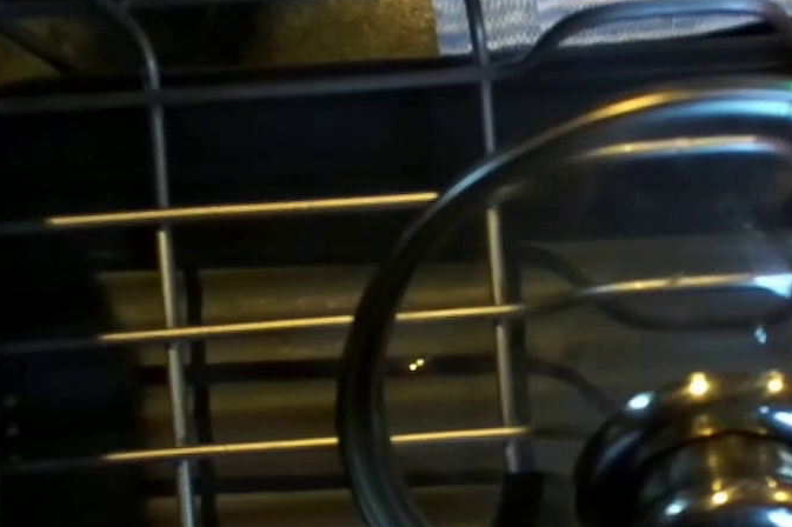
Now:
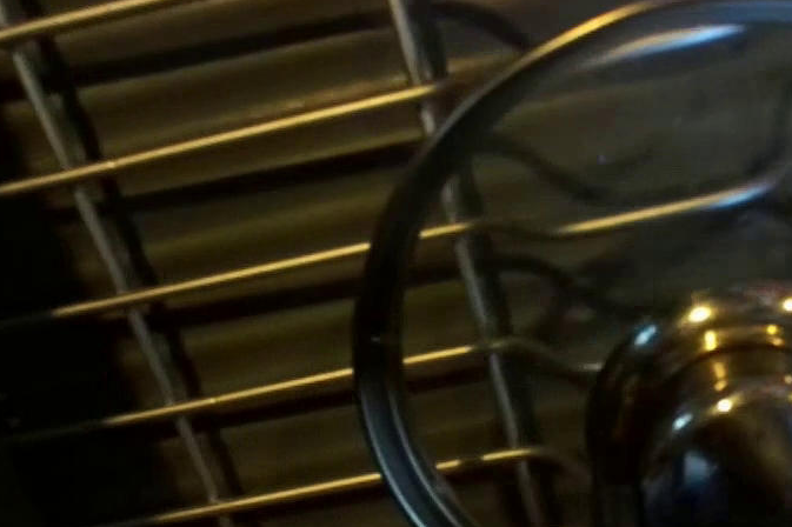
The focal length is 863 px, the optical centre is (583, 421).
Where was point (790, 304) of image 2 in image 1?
moved
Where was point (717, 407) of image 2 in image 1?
moved
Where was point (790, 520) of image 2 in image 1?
moved
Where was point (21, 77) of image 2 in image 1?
[181, 484]
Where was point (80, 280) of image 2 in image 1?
out of view
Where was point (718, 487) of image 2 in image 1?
moved
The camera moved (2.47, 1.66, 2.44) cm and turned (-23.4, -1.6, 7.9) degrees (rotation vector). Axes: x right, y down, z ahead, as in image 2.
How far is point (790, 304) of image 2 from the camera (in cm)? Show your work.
In image 1: it moved, so can't triangulate
Depth by eye ≈ 16.4 cm
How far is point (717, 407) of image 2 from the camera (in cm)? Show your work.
In image 1: it moved, so can't triangulate
Depth by eye ≈ 14.8 cm
